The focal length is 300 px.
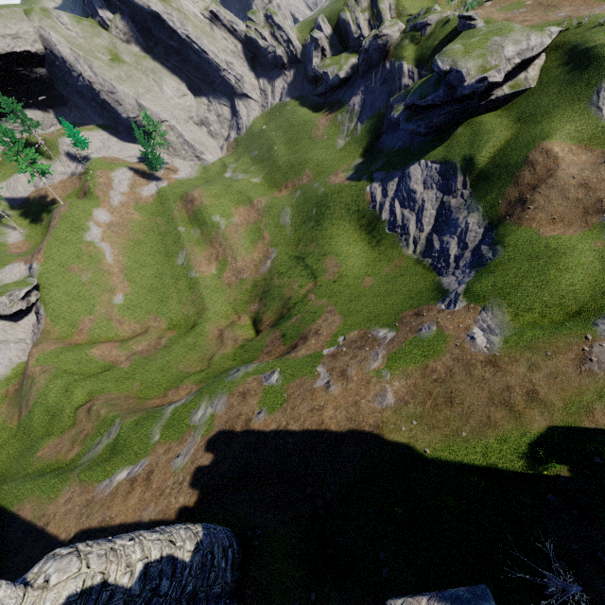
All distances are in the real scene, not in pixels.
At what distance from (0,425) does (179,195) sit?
42.9 metres

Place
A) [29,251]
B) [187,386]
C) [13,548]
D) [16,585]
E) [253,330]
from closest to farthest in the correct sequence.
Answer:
[16,585] → [13,548] → [187,386] → [253,330] → [29,251]

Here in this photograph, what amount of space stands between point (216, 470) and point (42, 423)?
25.6m

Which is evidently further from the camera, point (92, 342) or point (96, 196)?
point (96, 196)

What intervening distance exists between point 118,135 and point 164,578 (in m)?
82.3

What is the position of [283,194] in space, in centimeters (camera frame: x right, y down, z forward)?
(-351, -1960, 5478)

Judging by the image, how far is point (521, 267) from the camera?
77.1 ft

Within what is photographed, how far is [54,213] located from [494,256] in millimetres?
68713

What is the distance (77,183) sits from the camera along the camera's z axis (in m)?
59.8

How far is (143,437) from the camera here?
1029 inches

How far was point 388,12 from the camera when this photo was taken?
5488cm

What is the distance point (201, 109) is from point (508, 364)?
7943 centimetres

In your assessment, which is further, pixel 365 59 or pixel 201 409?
pixel 365 59

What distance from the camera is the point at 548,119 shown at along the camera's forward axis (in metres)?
29.4

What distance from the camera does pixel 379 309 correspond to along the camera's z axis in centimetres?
3106

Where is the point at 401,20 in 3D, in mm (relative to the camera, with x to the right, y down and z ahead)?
(16685, -47661, 51094)

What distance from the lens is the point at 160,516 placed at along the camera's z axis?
66.1ft

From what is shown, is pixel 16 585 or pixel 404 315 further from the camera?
pixel 404 315

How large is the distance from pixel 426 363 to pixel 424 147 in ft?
98.1

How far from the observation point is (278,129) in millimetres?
63594

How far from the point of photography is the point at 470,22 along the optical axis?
3909 centimetres

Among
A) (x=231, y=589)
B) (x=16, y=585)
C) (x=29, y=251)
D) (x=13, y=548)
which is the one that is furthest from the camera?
(x=29, y=251)

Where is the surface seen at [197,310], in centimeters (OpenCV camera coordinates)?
(-1586, 121, 4553)
